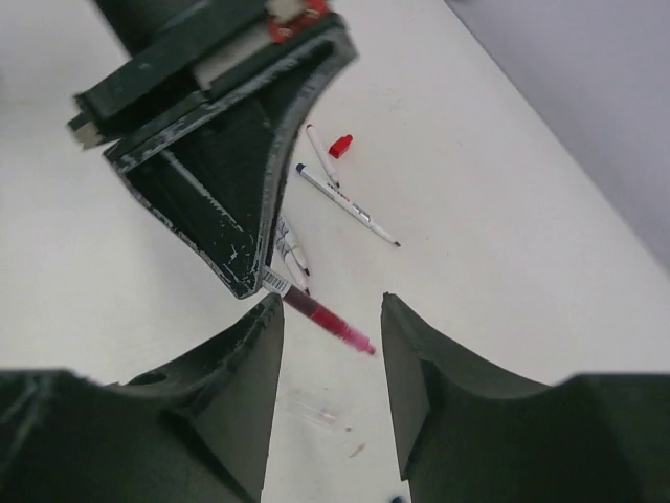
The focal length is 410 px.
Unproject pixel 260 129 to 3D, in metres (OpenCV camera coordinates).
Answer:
(-0.029, -0.047, 0.152)

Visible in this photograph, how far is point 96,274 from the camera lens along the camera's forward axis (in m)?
0.33

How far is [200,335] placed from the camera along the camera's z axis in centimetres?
32.4

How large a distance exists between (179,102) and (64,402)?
0.13 m

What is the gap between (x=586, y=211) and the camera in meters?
0.53

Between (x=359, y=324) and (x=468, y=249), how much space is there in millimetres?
159

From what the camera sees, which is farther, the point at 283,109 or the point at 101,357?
the point at 101,357

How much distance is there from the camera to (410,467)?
9.7 cm

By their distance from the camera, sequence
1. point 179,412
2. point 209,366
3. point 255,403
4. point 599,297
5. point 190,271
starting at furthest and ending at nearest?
point 599,297, point 190,271, point 255,403, point 209,366, point 179,412

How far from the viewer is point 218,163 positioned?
161 millimetres

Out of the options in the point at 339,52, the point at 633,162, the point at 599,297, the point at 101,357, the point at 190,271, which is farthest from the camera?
the point at 633,162

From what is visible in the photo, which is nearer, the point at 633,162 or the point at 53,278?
the point at 53,278

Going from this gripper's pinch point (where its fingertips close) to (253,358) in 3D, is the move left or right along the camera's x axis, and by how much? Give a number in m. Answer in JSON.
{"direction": "left", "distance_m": 0.018}

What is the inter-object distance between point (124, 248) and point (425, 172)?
1.085 ft

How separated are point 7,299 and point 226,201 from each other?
0.805 ft

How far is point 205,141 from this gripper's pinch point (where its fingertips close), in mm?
78

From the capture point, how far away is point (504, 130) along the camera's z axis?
1.850 feet

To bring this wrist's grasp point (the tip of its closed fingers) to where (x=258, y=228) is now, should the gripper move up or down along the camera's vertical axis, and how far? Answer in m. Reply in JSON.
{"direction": "up", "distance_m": 0.029}

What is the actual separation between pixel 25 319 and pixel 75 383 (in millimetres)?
334

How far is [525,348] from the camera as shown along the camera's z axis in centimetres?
39.8

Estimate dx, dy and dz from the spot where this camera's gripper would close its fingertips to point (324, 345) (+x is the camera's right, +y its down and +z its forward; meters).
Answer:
(-0.009, 0.060, 0.198)

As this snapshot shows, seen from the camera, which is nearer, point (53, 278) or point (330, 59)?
point (330, 59)

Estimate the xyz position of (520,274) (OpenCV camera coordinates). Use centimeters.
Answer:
(20.1, 2.2, 44.3)

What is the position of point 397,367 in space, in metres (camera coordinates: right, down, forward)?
(0.017, 0.032, 0.115)

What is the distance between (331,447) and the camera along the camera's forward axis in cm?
30.9

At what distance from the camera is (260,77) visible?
13.3cm

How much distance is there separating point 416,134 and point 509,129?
156mm
